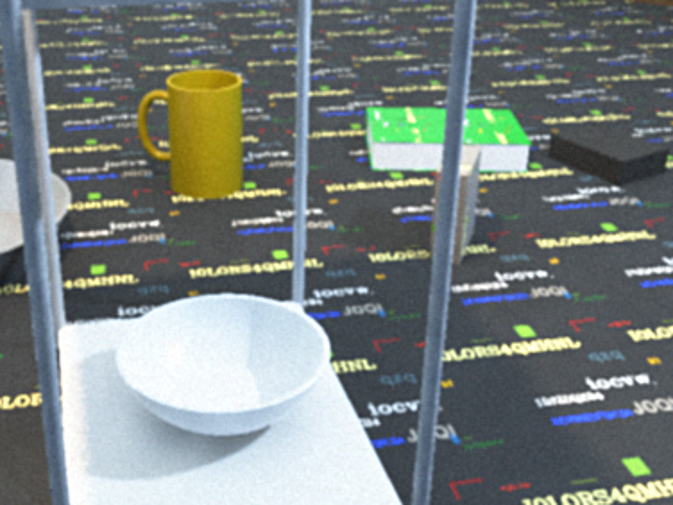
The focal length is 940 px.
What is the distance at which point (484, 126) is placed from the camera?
1.077 meters

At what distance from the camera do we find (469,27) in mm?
391

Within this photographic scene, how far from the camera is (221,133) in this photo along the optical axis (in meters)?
0.924

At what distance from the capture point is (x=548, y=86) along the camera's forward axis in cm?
133.8

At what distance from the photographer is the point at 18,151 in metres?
0.360

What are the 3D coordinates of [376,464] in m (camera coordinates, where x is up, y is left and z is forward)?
(-0.126, -0.024, 0.571)

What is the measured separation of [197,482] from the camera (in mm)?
549

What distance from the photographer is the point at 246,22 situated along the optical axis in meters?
1.640

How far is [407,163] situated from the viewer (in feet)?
3.400

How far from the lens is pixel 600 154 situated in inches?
40.36

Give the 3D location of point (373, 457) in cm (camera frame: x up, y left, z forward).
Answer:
(-12.3, -2.2, 57.7)
